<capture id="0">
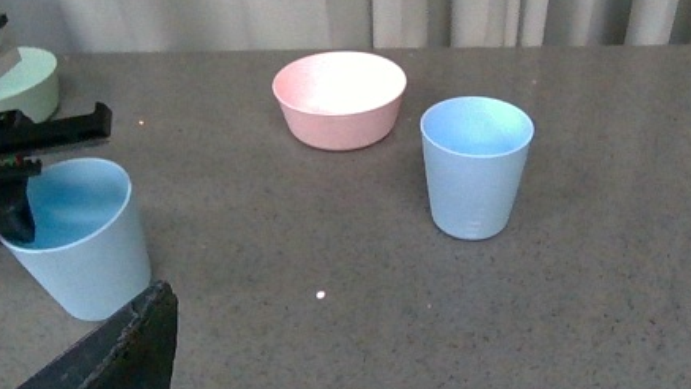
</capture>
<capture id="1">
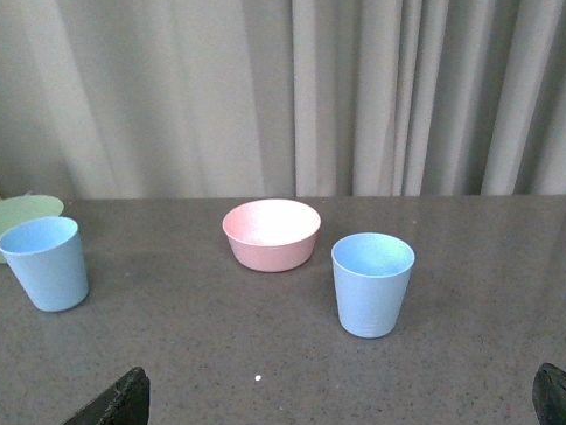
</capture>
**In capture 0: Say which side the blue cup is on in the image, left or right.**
right

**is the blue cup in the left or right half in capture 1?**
right

